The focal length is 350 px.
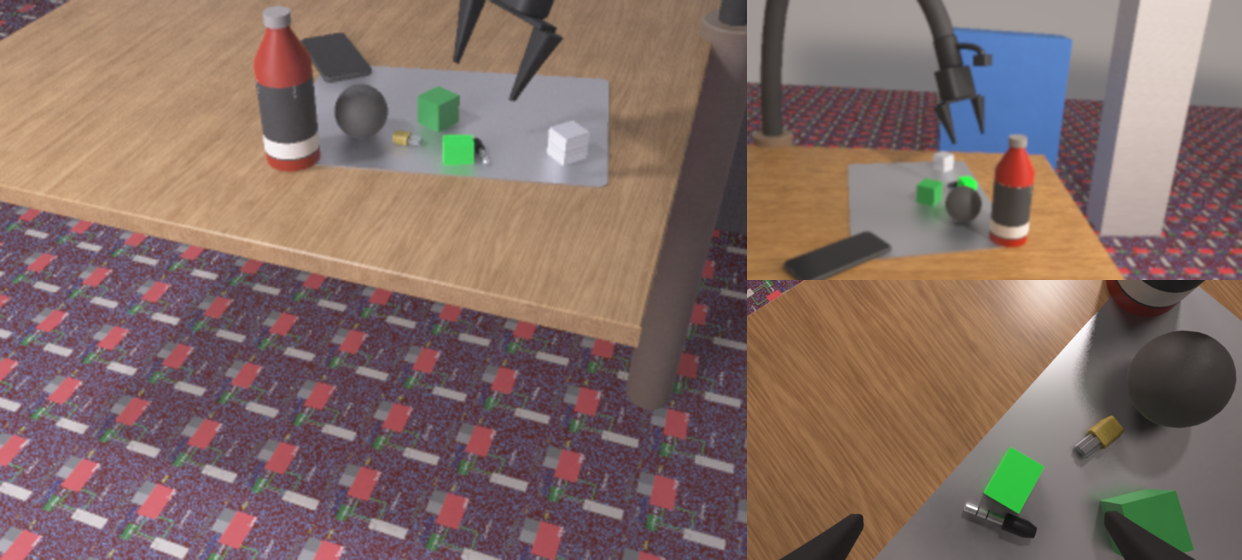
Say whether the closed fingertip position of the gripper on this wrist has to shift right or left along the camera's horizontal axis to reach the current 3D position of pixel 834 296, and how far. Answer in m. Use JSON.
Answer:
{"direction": "left", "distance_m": 0.123}

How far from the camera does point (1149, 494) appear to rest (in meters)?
0.230

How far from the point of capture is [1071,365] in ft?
0.895

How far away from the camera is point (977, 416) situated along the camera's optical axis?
0.264 m

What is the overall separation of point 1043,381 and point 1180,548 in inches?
5.74

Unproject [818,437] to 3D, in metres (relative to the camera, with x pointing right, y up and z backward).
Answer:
(-0.130, -0.013, -0.255)

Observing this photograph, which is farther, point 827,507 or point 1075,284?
point 1075,284

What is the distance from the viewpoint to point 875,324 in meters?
0.272

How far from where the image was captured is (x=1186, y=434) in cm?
26.9

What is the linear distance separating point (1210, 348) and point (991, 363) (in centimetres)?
14.8

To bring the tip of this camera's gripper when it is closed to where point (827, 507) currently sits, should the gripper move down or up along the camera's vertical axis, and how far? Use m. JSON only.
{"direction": "down", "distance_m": 0.021}

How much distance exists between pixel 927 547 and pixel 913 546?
0.010 metres

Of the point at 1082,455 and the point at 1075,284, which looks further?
the point at 1075,284

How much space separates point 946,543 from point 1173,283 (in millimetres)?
239

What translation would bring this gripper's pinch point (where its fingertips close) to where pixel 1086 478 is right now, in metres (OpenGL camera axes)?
(0.073, -0.001, -0.112)

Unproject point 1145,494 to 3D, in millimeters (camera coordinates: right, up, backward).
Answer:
(103, -51, -236)

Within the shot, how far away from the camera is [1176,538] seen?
218mm

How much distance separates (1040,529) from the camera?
0.250m

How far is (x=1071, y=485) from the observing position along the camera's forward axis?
25.7cm

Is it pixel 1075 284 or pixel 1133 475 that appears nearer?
pixel 1133 475

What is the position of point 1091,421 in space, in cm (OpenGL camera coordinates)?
(7.5, -0.1, -26.6)

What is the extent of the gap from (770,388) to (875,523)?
12.9 centimetres

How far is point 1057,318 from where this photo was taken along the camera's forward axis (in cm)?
28.2

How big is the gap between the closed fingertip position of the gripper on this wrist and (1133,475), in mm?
158
